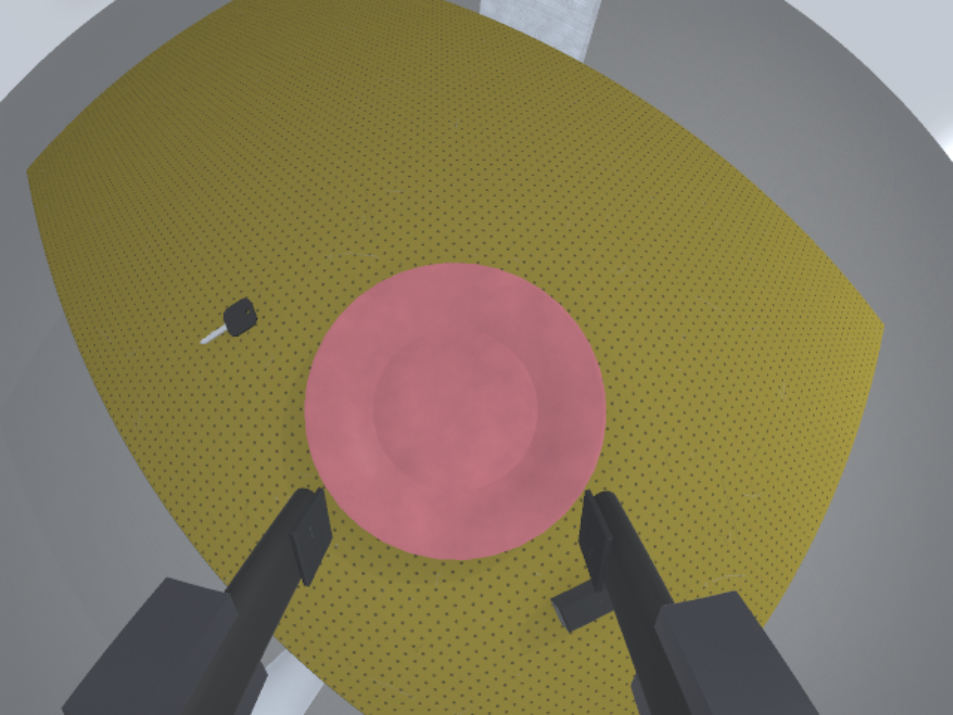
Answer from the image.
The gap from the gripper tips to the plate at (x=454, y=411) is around 0.15 m.
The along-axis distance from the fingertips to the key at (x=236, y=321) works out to 0.17 m.
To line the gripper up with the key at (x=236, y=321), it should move 0.18 m left and 0.05 m up.
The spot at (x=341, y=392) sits 0.16 m from the gripper's fingertips.
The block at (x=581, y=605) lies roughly 0.16 m from the fingertips.
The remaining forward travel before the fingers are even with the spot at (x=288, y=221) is 0.22 m.
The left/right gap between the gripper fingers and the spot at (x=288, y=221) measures 0.15 m left.
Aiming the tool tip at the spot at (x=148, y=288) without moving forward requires 0.29 m left and 0.08 m up.
